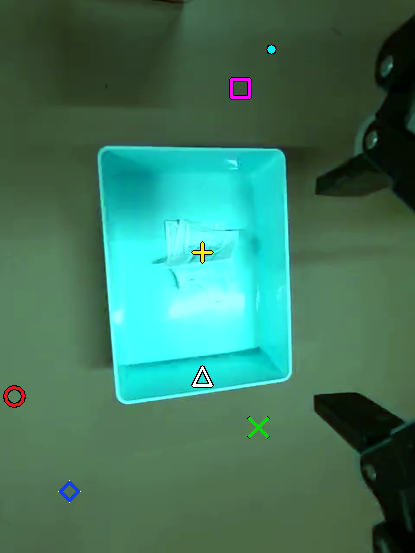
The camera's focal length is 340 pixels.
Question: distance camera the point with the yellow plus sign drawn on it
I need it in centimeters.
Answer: About 53.5 cm.

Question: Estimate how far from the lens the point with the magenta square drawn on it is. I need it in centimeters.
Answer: I'd say 53.0 cm.

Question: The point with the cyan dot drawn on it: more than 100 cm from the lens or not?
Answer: no

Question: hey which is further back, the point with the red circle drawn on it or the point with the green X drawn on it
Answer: The point with the green X drawn on it is farther.

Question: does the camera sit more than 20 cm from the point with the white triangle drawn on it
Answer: yes

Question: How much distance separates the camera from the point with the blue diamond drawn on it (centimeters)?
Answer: 51.8 cm from the camera.

